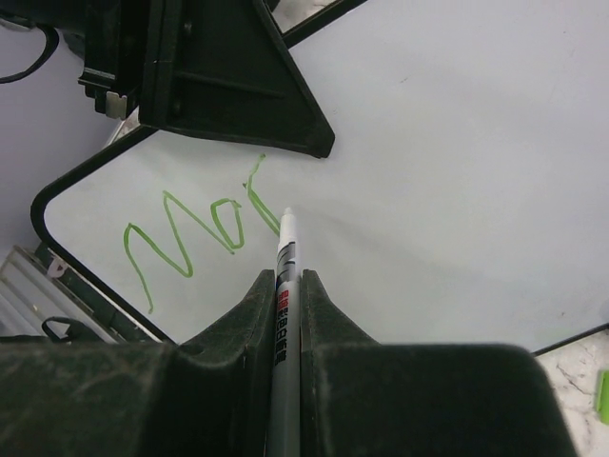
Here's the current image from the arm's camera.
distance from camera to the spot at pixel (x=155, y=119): 14.7cm.
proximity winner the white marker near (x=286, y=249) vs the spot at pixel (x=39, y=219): The white marker near (x=286, y=249).
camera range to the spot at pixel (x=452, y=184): 21.1cm.
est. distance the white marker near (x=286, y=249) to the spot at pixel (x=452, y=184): 11.4cm.
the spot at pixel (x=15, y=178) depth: 53.0cm.
